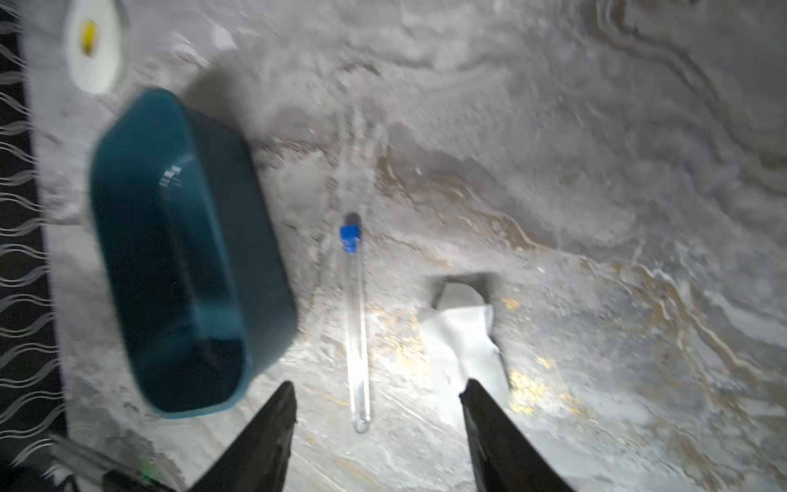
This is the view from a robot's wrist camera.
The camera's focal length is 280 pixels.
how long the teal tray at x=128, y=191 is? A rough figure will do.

Roughly 10 inches

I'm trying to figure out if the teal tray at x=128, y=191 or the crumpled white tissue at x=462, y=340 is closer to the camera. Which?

The crumpled white tissue

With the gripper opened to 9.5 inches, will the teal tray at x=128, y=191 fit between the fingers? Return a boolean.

True

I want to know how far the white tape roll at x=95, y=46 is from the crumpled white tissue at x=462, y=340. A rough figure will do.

Roughly 22 inches

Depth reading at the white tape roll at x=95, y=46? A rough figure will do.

Roughly 14 inches

